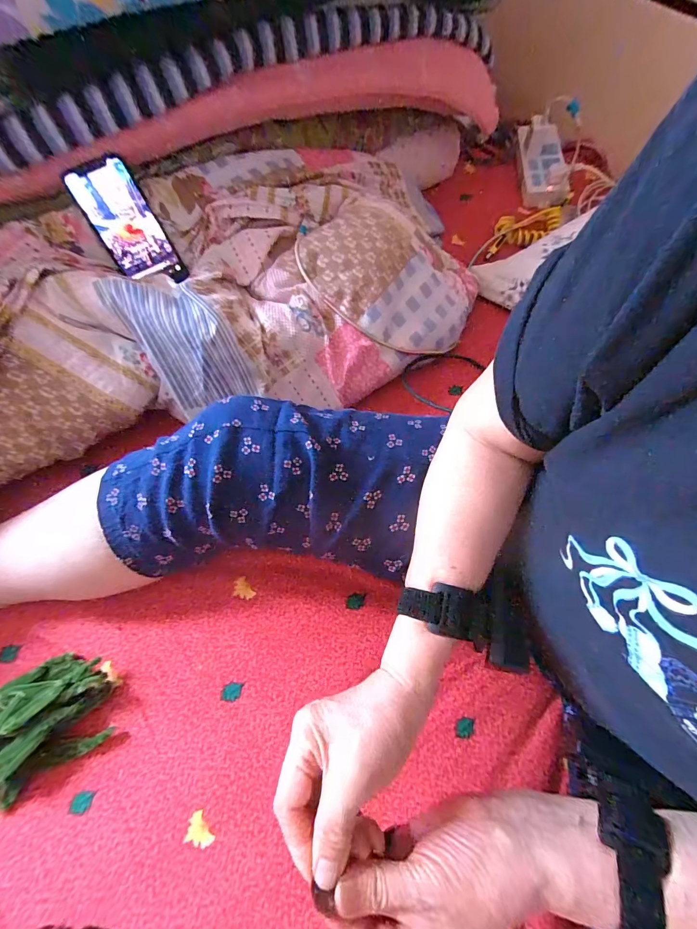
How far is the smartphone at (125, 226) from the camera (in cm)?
46.4
